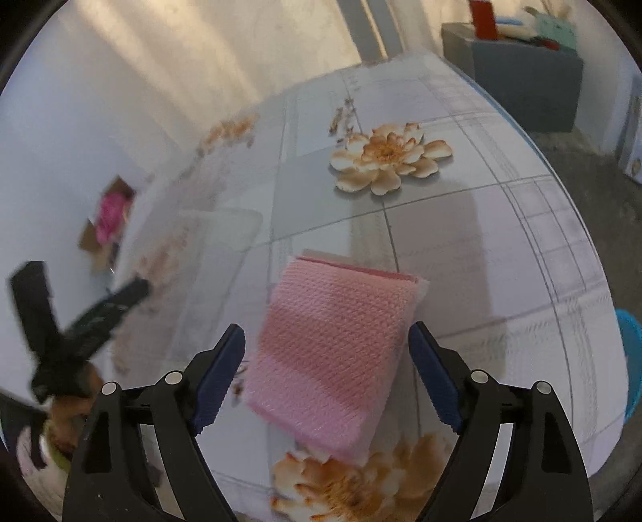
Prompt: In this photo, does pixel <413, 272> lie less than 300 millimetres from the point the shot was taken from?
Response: Yes

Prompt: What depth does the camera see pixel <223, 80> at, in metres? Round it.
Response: ~0.73 metres

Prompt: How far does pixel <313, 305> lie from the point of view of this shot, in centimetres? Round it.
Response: ~14 centimetres

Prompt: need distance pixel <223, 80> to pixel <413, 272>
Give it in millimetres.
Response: ~1056 millimetres

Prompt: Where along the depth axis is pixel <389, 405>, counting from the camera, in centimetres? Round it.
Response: ~12 centimetres

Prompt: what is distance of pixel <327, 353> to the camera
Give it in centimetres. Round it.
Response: ~13 centimetres

